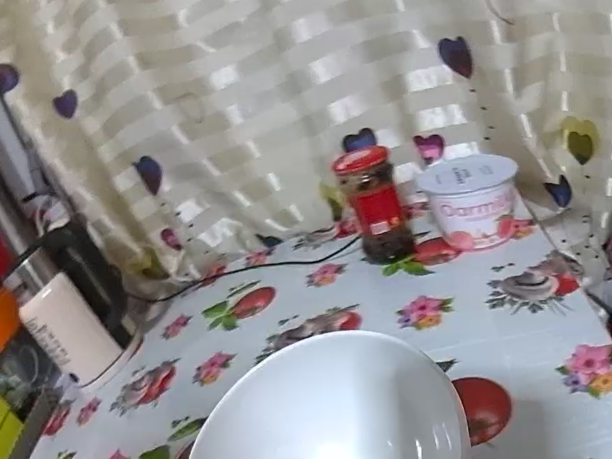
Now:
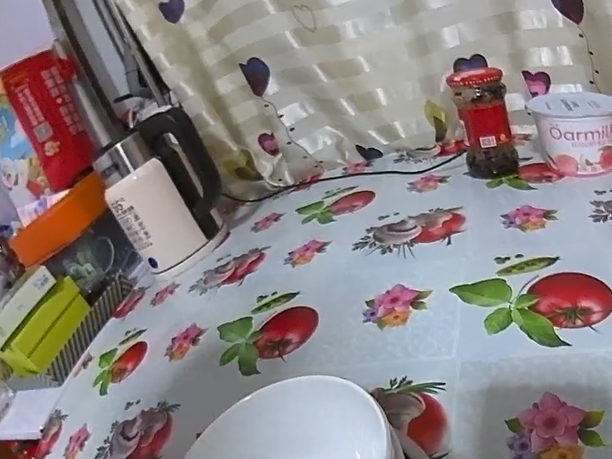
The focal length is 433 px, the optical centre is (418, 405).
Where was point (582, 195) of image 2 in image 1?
[480, 274]
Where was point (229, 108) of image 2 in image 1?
[129, 206]
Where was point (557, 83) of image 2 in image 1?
[451, 144]
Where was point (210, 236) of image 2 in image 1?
[124, 345]
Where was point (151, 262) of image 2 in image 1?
[73, 377]
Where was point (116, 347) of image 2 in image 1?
out of view
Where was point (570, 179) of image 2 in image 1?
[468, 255]
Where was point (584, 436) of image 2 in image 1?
out of view
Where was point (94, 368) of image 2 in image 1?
out of view
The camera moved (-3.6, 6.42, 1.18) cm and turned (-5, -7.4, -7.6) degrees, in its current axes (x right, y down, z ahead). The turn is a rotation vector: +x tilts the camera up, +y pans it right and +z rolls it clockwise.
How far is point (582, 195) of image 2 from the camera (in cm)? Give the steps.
Match in image 1: (480, 274)
Lens distortion: too large to triangulate
Depth by eye ≈ 40.1 cm
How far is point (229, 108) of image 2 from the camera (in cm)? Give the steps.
Match in image 1: (129, 206)
Lens distortion: too large to triangulate
Depth by eye ≈ 53.3 cm
